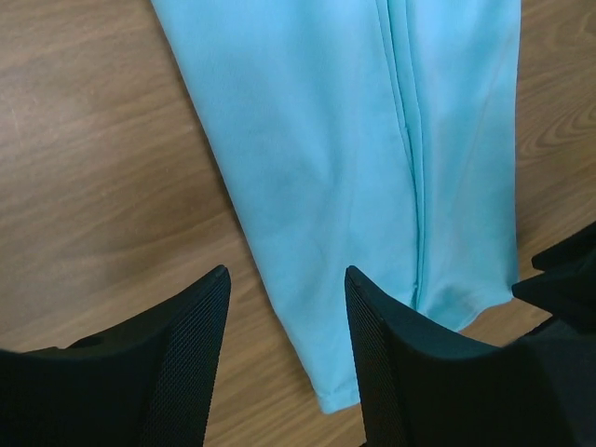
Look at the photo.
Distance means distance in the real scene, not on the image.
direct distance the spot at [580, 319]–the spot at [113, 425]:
0.280 m.
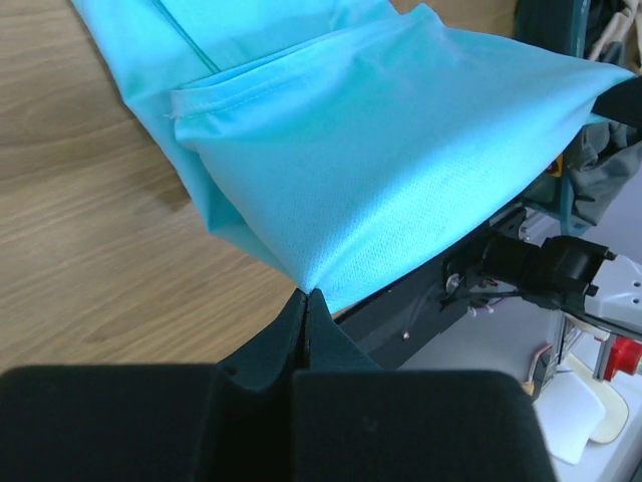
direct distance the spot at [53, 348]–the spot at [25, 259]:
0.063 m.
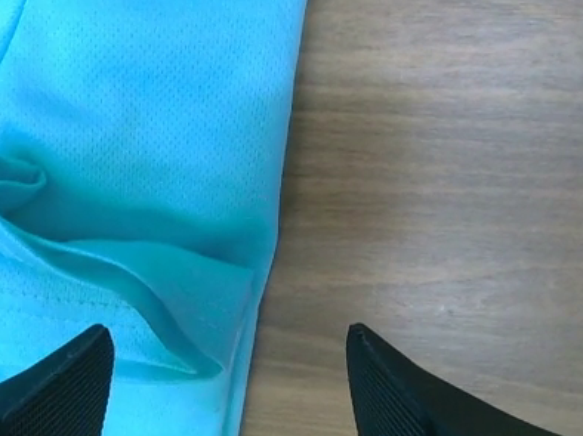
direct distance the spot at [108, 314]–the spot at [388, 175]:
0.093 m.
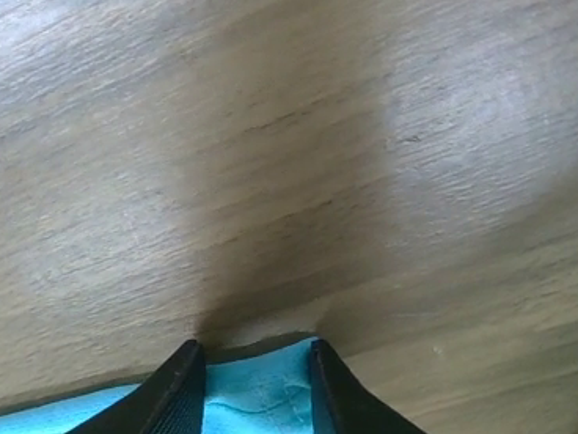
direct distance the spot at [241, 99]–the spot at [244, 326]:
0.055 m.
